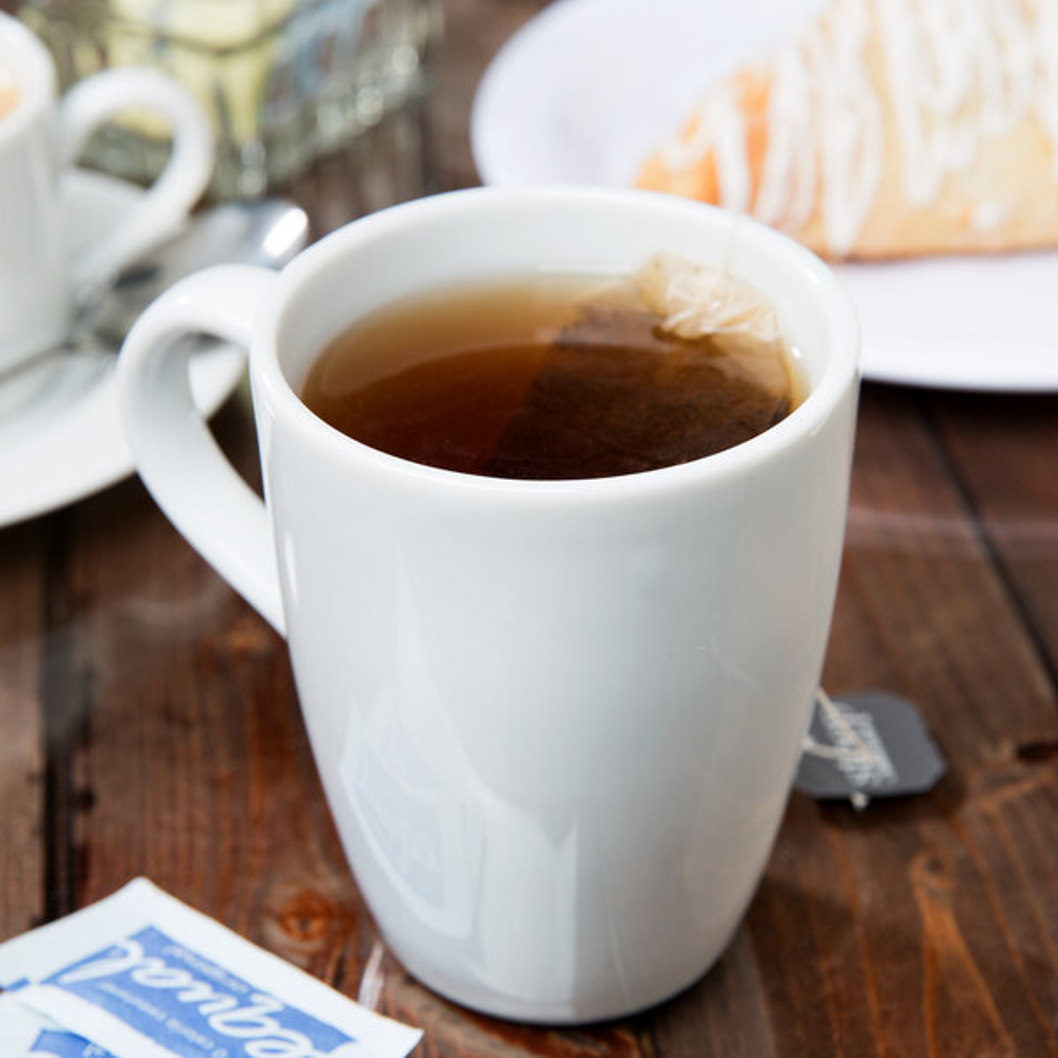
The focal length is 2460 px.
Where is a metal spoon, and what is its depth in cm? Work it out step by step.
Location: (201, 251)
Edges: (89, 328), (300, 208)
Span in pixels = √((300 − 89)² + (328 − 208)²) = 243 px
Real span ≈ 4.9 cm
Depth = focal length × real span ÷ span in pixels = 2460 × 4.9 ÷ 243 = 49.6 cm
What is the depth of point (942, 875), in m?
0.39
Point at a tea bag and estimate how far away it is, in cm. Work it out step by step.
Location: (651, 378)
Edges: (485, 469), (774, 318)
Span in pixels = √((774 − 485)² + (469 − 318)²) = 326 px
Real span ≈ 4.7 cm
Depth = focal length × real span ÷ span in pixels = 2460 × 4.7 ÷ 326 = 35.5 cm
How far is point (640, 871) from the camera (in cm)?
34.8
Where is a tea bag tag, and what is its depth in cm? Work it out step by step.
Location: (868, 750)
Edges: (804, 750), (938, 750)
Span in pixels = 938 − 804 = 134 px
Real span ≈ 2.2 cm
Depth = focal length × real span ÷ span in pixels = 2460 × 2.2 ÷ 134 = 40.4 cm
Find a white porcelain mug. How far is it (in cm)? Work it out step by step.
Location: (528, 612)
Edges: (379, 217), (669, 993)
Span in pixels = √((669 − 379)² + (993 − 217)²) = 828 px
Real span ≈ 11.4 cm
Depth = focal length × real span ÷ span in pixels = 2460 × 11.4 ÷ 828 = 33.9 cm
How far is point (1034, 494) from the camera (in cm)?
46.1
